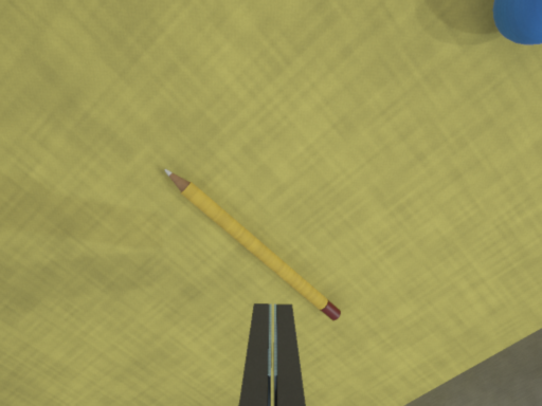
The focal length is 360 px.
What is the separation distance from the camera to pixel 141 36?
16.4 cm

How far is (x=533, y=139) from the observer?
18.6 centimetres

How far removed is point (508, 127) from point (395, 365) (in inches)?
6.67

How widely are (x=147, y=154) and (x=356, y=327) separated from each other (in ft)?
0.550

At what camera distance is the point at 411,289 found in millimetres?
224

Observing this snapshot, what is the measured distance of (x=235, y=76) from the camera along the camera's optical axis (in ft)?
0.562

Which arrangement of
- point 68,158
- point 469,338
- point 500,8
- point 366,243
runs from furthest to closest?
point 469,338 > point 366,243 > point 68,158 > point 500,8

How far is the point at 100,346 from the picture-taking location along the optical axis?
238 mm

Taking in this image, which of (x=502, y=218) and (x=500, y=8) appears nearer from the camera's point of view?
(x=500, y=8)

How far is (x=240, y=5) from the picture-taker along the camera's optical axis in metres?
0.159

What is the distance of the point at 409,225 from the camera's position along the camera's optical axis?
20.6cm

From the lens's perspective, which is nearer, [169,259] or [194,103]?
[194,103]

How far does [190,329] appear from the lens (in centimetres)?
23.4

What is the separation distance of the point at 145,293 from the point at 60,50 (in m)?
0.139

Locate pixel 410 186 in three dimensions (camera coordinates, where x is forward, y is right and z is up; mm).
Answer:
(196, 76, 9)

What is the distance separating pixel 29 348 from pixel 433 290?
26.5 cm

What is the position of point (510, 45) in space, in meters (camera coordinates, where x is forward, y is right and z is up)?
(0.168, 0.112, 0.073)
